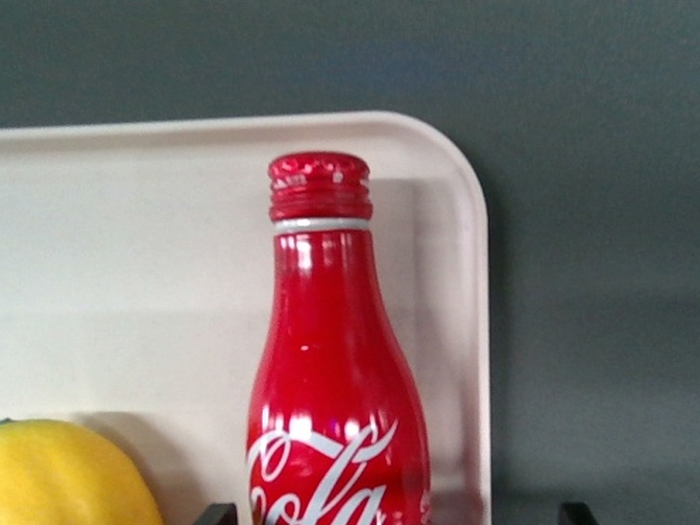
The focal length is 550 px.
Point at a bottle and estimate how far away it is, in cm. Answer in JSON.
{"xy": [339, 469], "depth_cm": 13.6}
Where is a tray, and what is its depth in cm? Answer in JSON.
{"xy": [139, 243], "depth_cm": 19.0}
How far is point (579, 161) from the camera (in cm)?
17.9
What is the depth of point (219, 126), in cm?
18.0
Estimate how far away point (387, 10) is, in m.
0.179
